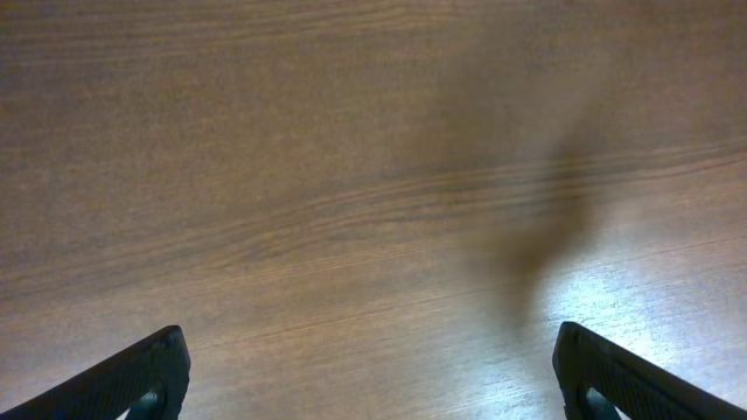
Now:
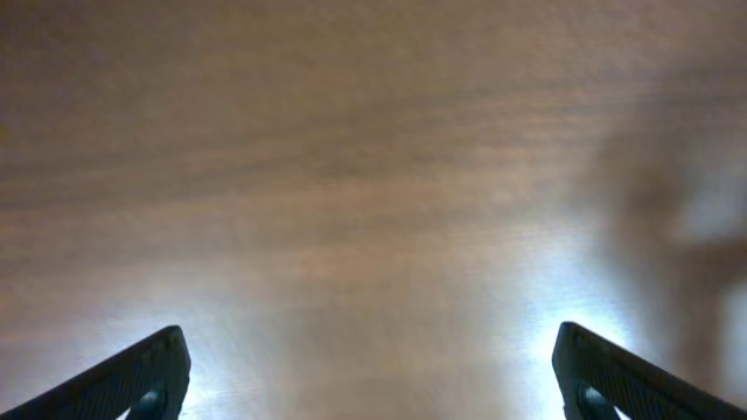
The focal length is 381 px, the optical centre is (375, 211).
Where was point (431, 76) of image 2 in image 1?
[337, 164]
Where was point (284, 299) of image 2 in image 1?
[206, 384]
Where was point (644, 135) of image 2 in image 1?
[519, 205]
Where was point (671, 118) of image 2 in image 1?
[537, 190]
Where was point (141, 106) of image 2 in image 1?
[52, 203]
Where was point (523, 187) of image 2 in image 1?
[426, 255]
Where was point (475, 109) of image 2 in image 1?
[378, 190]
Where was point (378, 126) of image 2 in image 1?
[292, 210]
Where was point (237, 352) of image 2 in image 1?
out of view
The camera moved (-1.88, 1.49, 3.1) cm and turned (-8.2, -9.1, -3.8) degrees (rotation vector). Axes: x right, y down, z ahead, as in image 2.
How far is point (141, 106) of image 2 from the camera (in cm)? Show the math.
Match in image 1: (52, 203)
Lens distortion: small
With the camera's turn undone = (52, 203) rotated by (8.2, 9.1, 3.8) degrees = (143, 134)
Parallax in y = 134 − 106 = 28 px
Pixels from centre = 134 − 211 = -77 px
Depth = (focal length × move down − pixels from centre × move ahead) / parallax = (381 × 1.49 − (-77) × 3.1) / 28 = (567.69 − (-238.7)) / 28 = 806.39 / 28 = 28.8 cm
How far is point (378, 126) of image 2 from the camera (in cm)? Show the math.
Match in image 1: (292, 210)
Lens distortion: small
With the camera's turn undone = (292, 210) rotated by (8.2, 9.1, 3.8) degrees = (355, 152)
Parallax in y = 152 − 126 = 26 px
Pixels from centre = 152 − 211 = -59 px
Depth = (focal length × move down − pixels from centre × move ahead) / parallax = (381 × 1.49 − (-59) × 3.1) / 26 = (567.69 − (-182.9)) / 26 = 750.59 / 26 = 28.9 cm
